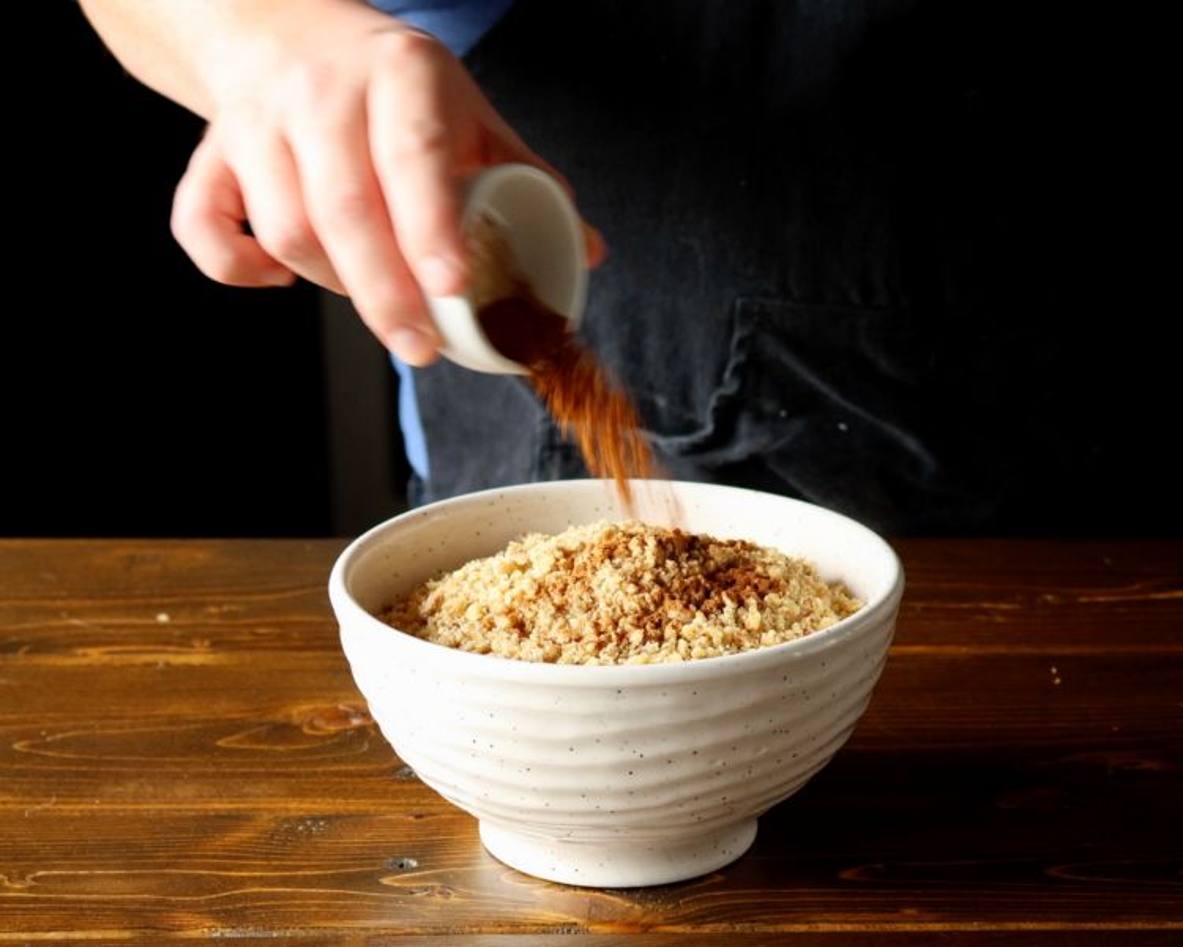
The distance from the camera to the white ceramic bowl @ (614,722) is sixty-one centimetres.
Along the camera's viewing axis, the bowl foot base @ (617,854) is sixty-seven centimetres out.
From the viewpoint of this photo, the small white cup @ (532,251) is seventy-two centimetres away.
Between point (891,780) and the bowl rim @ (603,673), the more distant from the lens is point (891,780).
